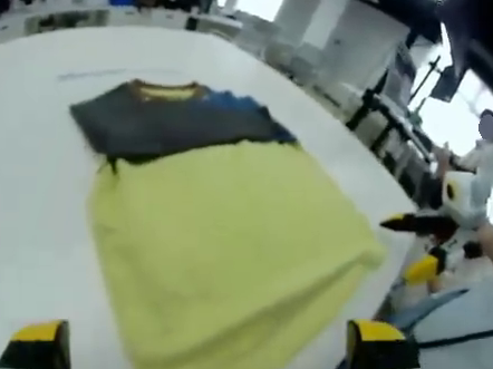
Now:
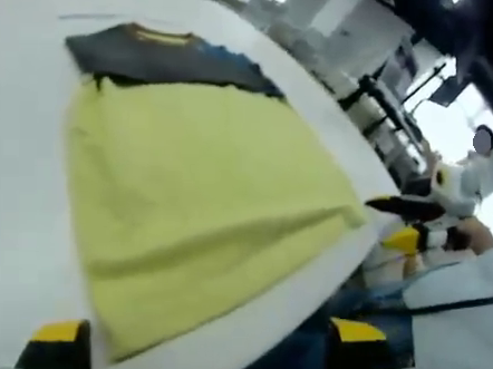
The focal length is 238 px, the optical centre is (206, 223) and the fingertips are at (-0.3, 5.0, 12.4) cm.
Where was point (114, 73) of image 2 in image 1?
[129, 152]
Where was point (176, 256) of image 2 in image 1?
[215, 344]
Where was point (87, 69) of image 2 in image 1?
[100, 149]
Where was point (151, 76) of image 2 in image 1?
[164, 147]
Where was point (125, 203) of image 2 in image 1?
[161, 300]
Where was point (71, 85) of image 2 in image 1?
[86, 168]
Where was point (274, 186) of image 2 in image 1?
[298, 251]
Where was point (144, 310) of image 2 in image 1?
out of view
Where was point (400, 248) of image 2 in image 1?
[421, 278]
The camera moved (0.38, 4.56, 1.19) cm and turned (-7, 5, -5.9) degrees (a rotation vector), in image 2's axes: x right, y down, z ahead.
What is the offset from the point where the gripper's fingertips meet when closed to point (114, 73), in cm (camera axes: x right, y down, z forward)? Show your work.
Same point in image 1: (129, 152)
Lens distortion: too large to triangulate
Estimated depth ≈ 19.5 cm
Right of the camera ≈ -9.5 cm
Down from the camera ≈ -15.6 cm
From the fingertips = (right, down, depth) − fingertips = (-9.5, -15.6, 19.5) − (-0.3, 5.0, 12.4) = (-9.2, -20.6, 7.1) cm
If I closed now, would that point be between the fingertips? no
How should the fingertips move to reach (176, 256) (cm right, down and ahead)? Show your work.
Same point in image 1: (215, 344)
Lens distortion: too large to triangulate
Estimated depth ≈ 15.5 cm
Right of the camera = (x − centre x) × depth / focal length = (176 − 206) × 15.5 / 238 = -2.0 cm
Down from the camera = (y − centre y) × depth / focal length = (256 − 223) × 15.5 / 238 = 2.1 cm
From the fingertips = (right, down, depth) − fingertips = (-2.0, 2.1, 15.5) − (-0.3, 5.0, 12.4) = (-1.7, -2.9, 3.1) cm
If I closed now, would that point be between the fingertips? no
